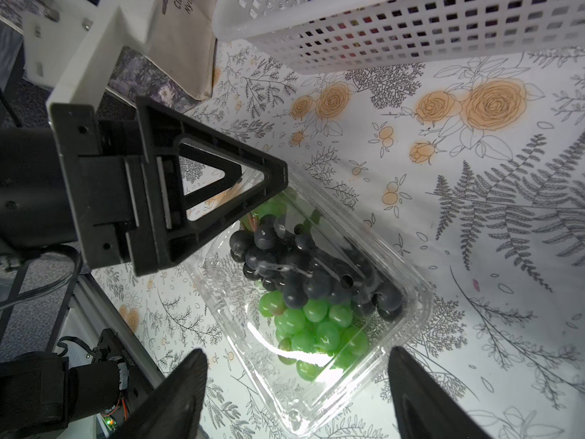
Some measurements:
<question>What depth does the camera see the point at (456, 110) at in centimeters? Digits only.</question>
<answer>20.4</answer>
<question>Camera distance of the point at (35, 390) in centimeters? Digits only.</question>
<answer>28.0</answer>
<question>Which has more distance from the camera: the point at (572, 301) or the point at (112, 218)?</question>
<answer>point at (572, 301)</answer>
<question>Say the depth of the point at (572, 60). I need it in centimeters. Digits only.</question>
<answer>17.0</answer>
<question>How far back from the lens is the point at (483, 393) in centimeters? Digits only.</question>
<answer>15.8</answer>
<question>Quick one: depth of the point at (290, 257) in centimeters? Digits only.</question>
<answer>18.2</answer>
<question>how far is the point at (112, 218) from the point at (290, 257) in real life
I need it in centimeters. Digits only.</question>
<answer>11.1</answer>
